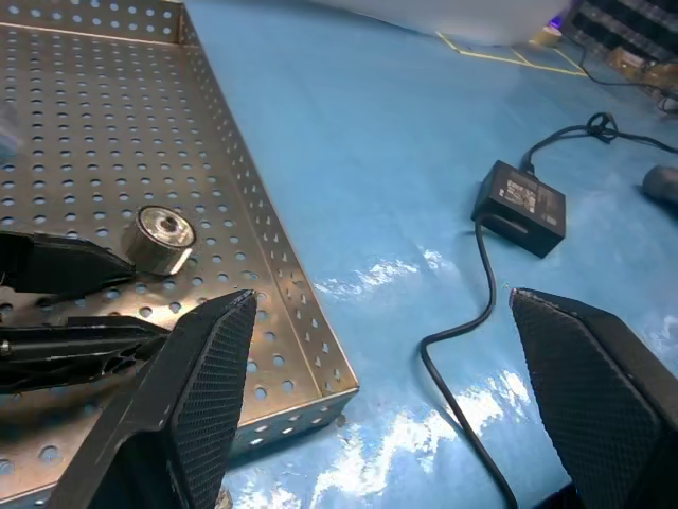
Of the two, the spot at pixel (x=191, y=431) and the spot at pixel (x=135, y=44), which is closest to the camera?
The spot at pixel (x=191, y=431).

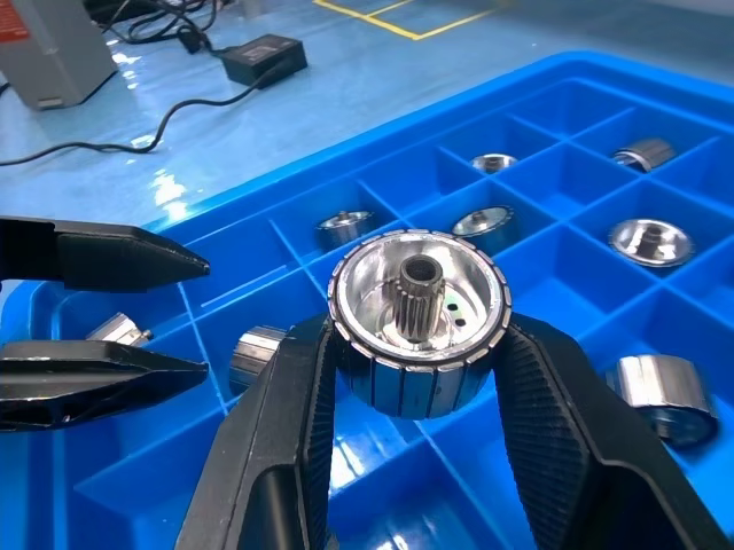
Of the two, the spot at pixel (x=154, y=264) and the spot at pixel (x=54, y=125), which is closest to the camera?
The spot at pixel (x=154, y=264).

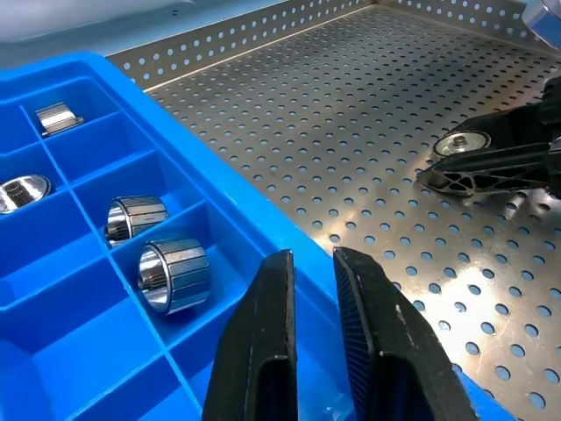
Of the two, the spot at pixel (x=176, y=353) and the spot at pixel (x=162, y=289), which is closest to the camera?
The spot at pixel (x=176, y=353).

